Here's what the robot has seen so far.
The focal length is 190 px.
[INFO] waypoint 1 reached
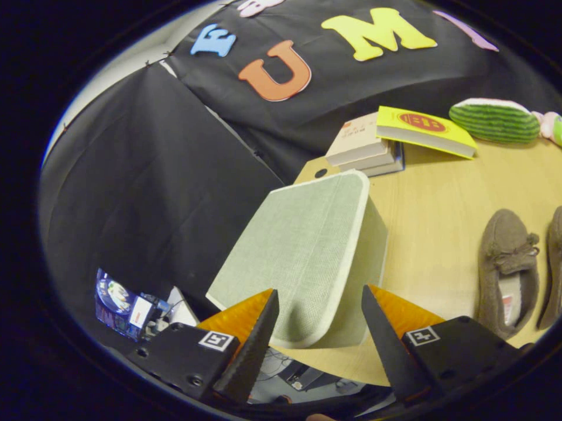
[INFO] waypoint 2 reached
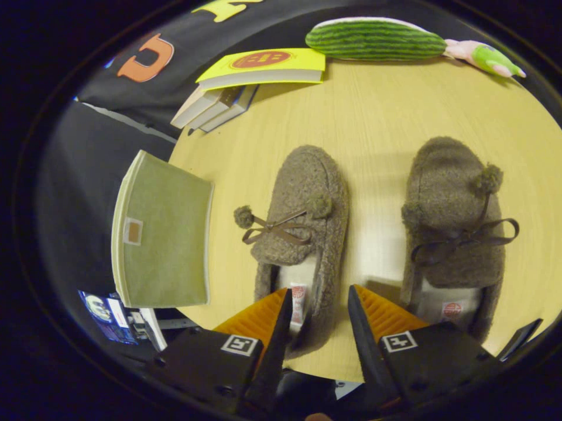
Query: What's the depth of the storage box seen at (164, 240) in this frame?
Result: Approximately 0.263 m
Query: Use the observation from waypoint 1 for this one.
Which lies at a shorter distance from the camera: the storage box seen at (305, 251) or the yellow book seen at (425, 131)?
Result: The storage box
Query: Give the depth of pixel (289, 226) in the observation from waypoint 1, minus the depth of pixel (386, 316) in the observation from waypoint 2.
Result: 0.164 m
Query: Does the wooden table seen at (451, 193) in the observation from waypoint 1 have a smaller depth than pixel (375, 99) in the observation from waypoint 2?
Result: No
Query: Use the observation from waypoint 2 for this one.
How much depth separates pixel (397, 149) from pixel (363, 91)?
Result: Approximately 0.057 m
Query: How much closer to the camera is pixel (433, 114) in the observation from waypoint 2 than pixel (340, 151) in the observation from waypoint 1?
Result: 0.305 m
